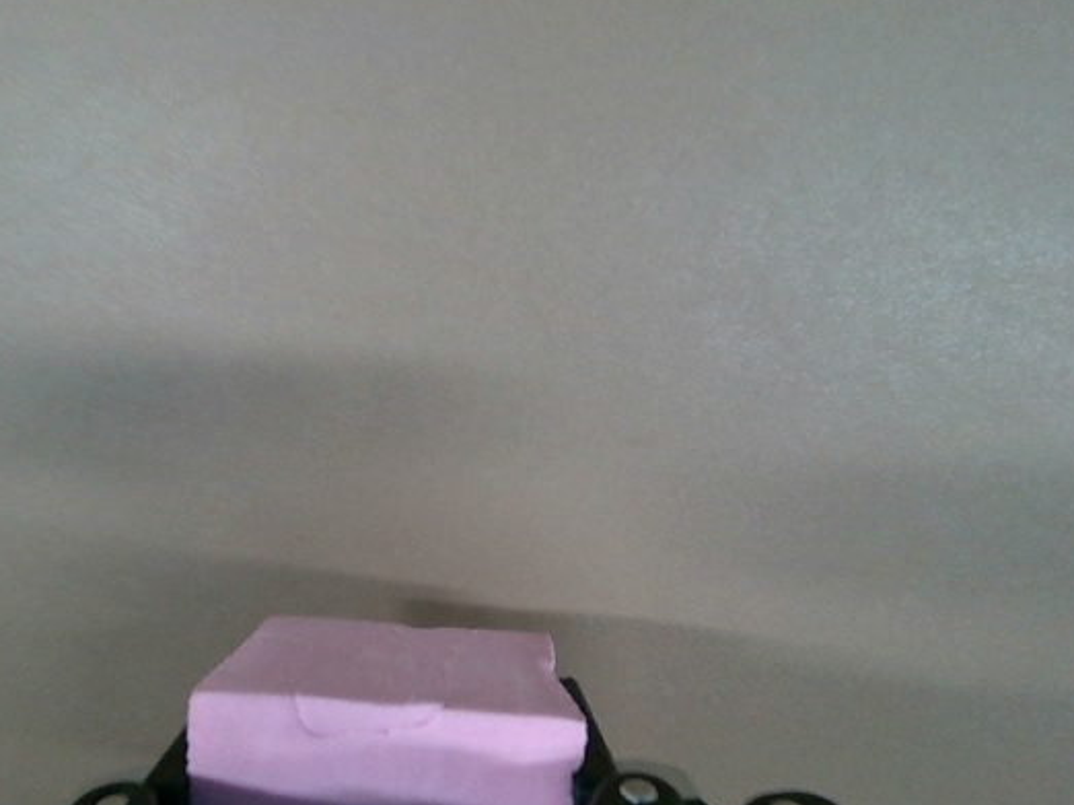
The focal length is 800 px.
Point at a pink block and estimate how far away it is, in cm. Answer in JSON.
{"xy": [383, 766], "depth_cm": 11.9}
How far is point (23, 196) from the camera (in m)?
0.221
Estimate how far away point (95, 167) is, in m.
0.217
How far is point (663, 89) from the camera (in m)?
0.199
